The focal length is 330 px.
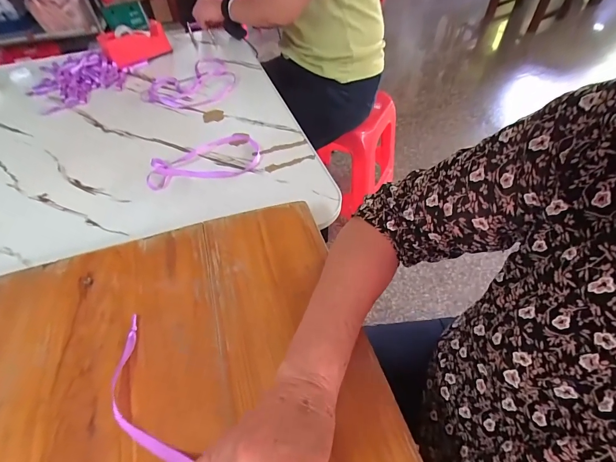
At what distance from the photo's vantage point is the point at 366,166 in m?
1.224

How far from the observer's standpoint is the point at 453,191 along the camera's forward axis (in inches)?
11.40

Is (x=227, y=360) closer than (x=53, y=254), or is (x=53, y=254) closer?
(x=227, y=360)

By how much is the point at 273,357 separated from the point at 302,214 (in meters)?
0.195

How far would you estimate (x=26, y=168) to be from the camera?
0.592m

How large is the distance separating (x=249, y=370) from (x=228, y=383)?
23mm

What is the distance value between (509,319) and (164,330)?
323 mm

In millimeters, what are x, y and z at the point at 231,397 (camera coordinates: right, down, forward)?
(-71, 155, 305)

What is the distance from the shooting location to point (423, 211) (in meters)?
0.309

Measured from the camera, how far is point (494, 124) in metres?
1.879

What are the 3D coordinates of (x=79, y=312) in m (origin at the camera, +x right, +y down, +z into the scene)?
(-0.252, 0.090, 0.364)

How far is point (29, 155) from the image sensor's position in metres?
0.618

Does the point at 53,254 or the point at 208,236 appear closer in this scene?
the point at 208,236

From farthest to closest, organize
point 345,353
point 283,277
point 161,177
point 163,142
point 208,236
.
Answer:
point 163,142
point 161,177
point 208,236
point 283,277
point 345,353

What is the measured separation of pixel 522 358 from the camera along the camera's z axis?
25.1 centimetres

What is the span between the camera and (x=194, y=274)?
384 millimetres

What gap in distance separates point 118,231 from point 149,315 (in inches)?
7.85

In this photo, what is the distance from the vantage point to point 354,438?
0.289 metres

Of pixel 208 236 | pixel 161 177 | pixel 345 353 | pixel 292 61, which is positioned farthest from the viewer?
pixel 292 61

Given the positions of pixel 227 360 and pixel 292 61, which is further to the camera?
pixel 292 61

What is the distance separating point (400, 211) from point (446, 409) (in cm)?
22.0

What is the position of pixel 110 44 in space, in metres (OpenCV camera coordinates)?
(-0.469, -0.442, 0.781)

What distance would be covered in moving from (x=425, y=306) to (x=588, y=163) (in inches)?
40.73
